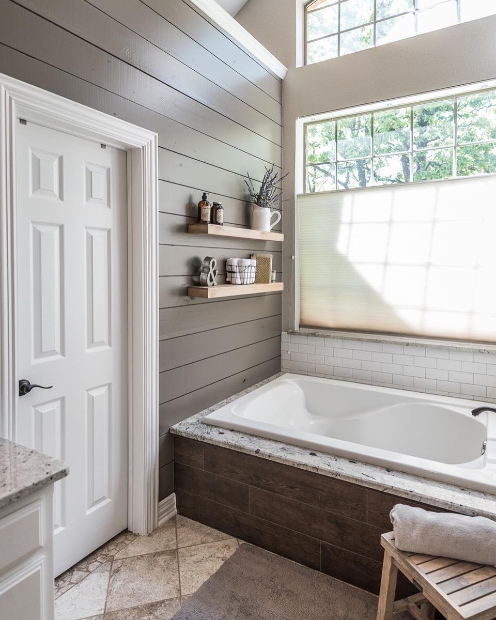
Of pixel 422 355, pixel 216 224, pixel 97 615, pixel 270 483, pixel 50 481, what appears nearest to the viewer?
pixel 50 481

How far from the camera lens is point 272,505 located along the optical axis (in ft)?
6.72

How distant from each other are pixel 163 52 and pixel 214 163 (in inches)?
24.7

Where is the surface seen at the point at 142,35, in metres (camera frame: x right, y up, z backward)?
(-0.51, 1.35, -2.10)

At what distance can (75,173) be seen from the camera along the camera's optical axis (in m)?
1.90

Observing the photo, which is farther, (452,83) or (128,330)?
(452,83)

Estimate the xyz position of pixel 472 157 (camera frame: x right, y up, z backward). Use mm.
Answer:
(1491, 1014, -2795)

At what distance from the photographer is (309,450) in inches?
81.3

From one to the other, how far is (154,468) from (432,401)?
5.68 ft

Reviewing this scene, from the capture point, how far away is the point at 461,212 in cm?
276

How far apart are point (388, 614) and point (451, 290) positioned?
199 cm

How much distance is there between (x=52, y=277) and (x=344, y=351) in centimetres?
214

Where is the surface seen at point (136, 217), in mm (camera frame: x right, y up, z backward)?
(-557, 463, -2135)

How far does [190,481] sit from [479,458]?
1450 millimetres

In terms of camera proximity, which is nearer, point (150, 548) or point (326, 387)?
point (150, 548)

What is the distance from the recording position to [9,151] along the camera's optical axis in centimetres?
156

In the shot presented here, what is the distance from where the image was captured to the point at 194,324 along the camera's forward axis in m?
2.51

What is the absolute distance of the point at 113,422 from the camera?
2169 millimetres

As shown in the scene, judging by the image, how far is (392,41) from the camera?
2993mm

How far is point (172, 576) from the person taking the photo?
1916 millimetres

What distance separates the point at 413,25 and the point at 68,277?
288 cm

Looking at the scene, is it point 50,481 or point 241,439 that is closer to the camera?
point 50,481

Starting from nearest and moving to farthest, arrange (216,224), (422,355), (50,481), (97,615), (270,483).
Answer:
(50,481), (97,615), (270,483), (216,224), (422,355)
